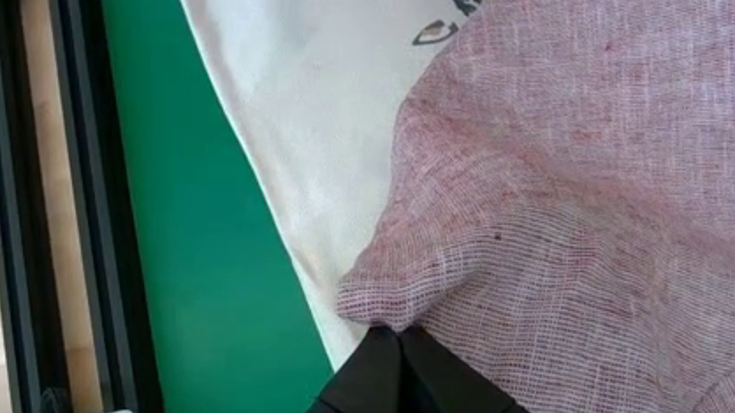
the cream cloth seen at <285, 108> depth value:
27.5cm.
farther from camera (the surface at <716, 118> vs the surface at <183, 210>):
The surface at <183, 210>.
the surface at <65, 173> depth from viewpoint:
29.8cm.
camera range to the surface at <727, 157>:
20.6cm.
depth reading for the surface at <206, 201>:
27.7cm.
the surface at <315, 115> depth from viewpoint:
27.1cm.
